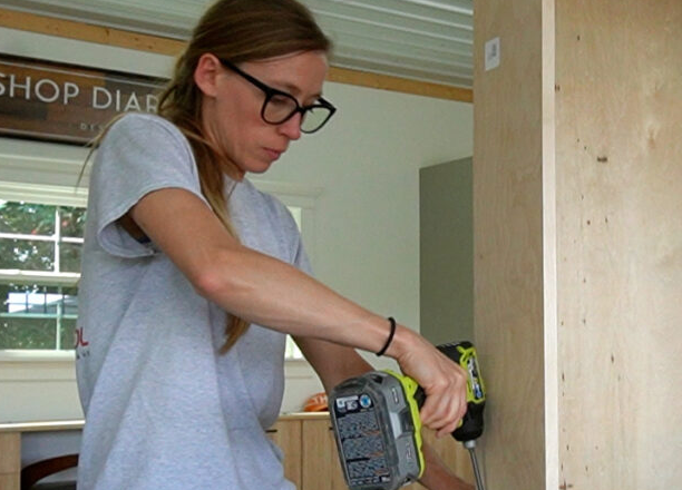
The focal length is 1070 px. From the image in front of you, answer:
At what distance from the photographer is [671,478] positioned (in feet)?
6.14

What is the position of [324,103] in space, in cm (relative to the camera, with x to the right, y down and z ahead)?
(-2, -22, 170)

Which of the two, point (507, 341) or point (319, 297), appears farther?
point (507, 341)

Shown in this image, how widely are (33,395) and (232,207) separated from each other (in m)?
3.90

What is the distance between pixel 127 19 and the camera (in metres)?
5.44

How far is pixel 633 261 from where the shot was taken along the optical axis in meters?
1.89

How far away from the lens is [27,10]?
5.27m

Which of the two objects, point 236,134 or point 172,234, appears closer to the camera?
point 172,234

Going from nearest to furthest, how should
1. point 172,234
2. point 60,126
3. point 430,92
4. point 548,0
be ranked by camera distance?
1. point 172,234
2. point 548,0
3. point 60,126
4. point 430,92

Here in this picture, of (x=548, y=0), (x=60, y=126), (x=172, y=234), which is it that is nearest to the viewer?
(x=172, y=234)

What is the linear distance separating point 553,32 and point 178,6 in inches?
155

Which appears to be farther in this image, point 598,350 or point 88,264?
point 598,350

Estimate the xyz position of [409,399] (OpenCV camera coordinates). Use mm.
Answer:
(91, 205, 1409)

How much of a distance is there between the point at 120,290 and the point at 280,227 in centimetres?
30

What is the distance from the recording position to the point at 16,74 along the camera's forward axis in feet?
17.1

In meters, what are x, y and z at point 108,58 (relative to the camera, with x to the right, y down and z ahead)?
(-1.17, -0.94, 5.51)

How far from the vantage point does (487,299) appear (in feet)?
5.48

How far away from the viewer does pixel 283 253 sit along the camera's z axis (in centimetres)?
168

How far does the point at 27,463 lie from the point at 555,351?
4009mm

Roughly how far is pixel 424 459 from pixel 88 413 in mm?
471

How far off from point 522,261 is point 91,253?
2.04 ft

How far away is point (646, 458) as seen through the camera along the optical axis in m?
1.86

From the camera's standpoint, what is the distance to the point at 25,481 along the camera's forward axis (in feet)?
16.0
